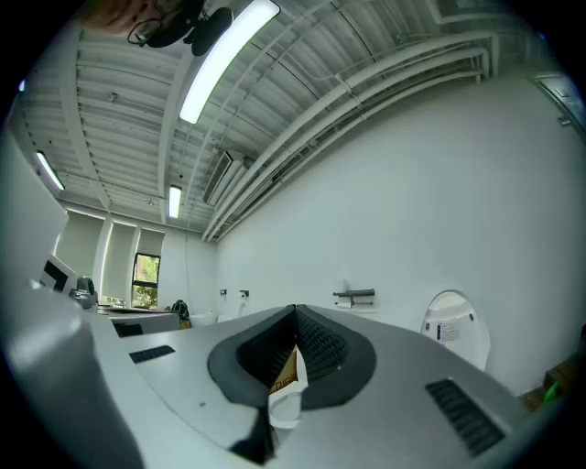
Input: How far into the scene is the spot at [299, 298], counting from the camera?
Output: 145.3 cm
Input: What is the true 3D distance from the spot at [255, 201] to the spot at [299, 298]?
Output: 184.3 cm
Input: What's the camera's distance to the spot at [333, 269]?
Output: 124.2 cm
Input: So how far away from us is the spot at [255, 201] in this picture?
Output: 248.3 cm
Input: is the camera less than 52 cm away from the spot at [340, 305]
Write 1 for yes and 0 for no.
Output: 0
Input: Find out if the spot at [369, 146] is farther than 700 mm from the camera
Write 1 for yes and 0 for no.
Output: 1
